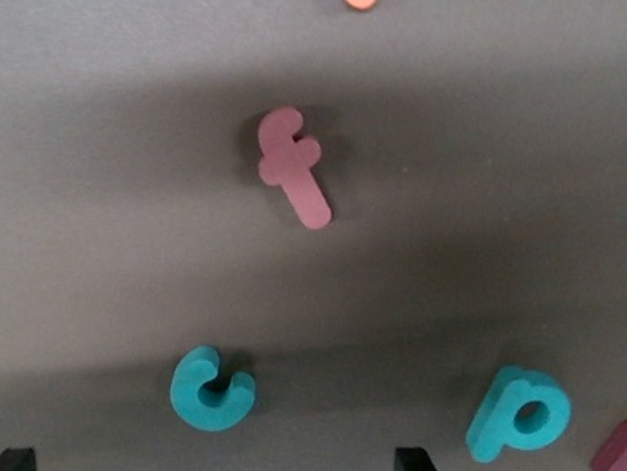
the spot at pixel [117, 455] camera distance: 7.6 in
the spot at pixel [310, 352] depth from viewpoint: 7.4 in
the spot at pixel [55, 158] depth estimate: 6.4 in
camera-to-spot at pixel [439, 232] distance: 7.1 in
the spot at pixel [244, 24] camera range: 6.1 in
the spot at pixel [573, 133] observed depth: 6.9 in
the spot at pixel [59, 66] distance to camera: 6.1 in
